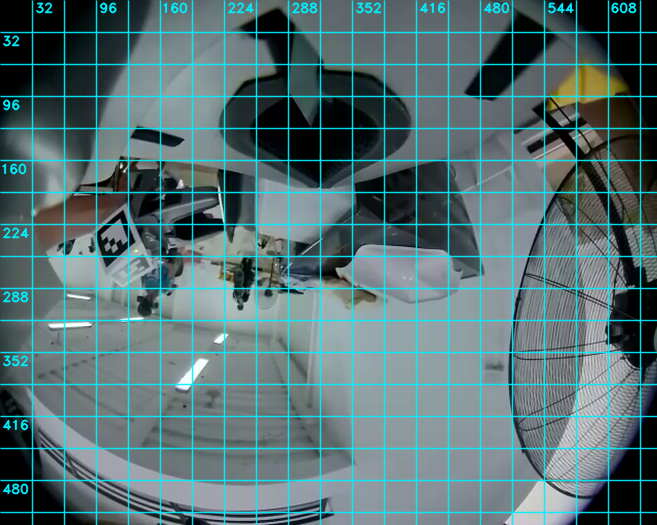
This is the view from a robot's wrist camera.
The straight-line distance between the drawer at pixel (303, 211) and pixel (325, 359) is 194 cm.
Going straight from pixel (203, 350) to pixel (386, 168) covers 507 cm.
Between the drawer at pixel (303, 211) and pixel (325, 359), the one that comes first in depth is the drawer at pixel (303, 211).
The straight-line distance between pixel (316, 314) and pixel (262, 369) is 249 cm.
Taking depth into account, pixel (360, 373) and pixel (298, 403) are 179 cm apart.
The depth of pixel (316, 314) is 218 cm.
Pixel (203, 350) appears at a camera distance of 319 cm.
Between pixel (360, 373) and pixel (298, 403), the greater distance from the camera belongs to pixel (298, 403).
